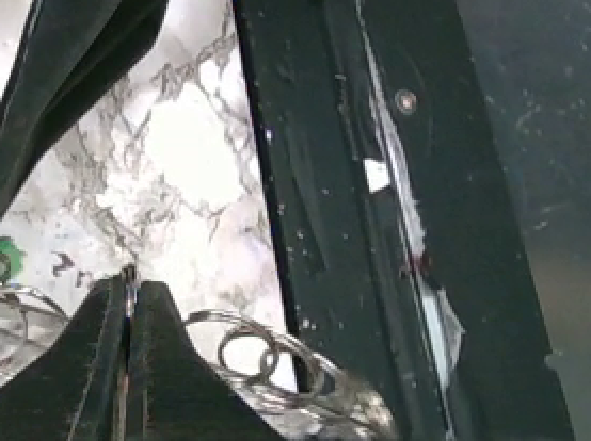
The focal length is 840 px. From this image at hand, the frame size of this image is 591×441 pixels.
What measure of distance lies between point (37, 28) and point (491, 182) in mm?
291

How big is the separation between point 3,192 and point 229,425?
0.134 metres

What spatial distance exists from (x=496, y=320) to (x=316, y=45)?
0.508ft

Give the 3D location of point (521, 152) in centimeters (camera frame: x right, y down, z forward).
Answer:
(11.2, -3.5, 44.0)

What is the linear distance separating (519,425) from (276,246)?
133 mm

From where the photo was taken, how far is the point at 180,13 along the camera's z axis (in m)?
0.388

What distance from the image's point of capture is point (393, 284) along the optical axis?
388mm

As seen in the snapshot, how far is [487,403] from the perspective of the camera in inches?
15.18

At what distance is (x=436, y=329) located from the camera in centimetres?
38.7

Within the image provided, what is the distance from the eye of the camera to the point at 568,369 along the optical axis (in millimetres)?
409

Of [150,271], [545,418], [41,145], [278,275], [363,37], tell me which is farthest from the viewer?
[363,37]

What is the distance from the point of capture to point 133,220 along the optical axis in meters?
0.348

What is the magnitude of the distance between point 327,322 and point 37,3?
22.6 centimetres

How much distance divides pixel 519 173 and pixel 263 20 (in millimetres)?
148

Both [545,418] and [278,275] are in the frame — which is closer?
[278,275]

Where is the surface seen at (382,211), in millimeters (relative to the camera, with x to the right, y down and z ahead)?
(39, -4, 398)

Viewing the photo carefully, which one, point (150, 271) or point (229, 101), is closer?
point (150, 271)

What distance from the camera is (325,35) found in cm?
41.8

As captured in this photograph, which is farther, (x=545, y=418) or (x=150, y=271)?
(x=545, y=418)

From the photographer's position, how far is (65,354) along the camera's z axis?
105mm

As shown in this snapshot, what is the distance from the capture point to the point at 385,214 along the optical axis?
398mm

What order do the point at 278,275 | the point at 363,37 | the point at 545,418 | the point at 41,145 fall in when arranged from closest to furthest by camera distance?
the point at 41,145 → the point at 278,275 → the point at 545,418 → the point at 363,37

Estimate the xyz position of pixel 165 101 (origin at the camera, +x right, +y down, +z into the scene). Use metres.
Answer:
(-0.059, -0.054, 0.371)
